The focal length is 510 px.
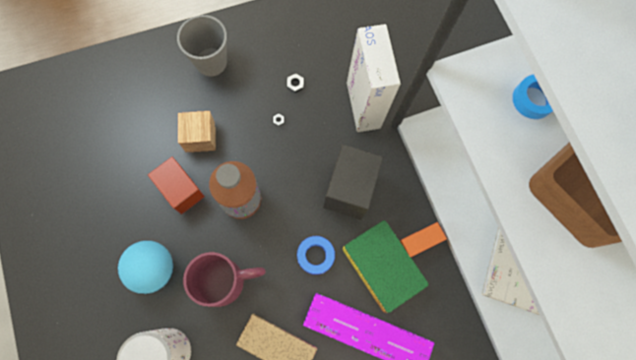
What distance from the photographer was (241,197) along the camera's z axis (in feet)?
2.227

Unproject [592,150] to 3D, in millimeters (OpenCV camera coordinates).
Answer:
(212, -24, 394)

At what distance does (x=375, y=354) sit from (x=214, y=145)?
39.6 centimetres

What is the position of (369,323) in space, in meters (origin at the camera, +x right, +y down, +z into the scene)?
(0.072, 0.201, 0.717)

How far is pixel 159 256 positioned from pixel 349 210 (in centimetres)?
27.7

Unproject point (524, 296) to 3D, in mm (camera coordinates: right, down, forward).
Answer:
(300, 170, 745)

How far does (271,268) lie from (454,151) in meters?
0.342

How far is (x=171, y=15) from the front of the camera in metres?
1.738

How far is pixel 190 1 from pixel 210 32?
105.4cm

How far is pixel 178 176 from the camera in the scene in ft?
2.438

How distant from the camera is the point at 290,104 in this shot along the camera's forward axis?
32.82 inches

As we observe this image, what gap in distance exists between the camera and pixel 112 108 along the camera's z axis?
0.822m

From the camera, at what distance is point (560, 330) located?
21.82 inches

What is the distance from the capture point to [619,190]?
38.6cm

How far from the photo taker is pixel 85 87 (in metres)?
0.829

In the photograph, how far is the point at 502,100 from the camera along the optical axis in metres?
0.618
